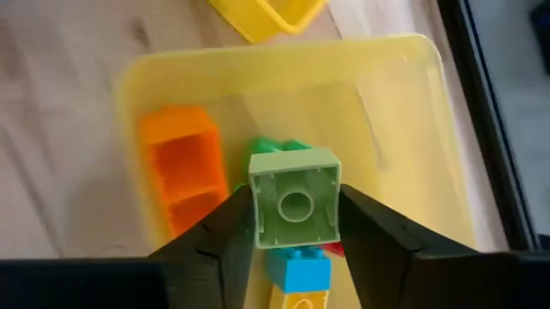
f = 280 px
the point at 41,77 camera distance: 5.9 in
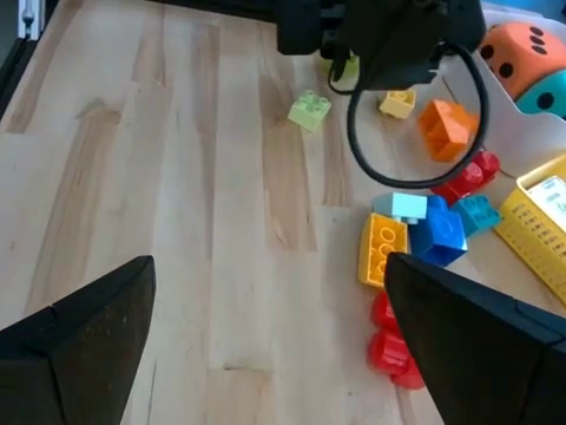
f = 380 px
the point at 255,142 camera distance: 14.6 in
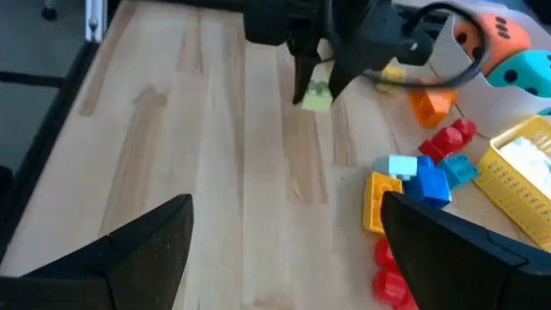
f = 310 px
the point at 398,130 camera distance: 15.9 in
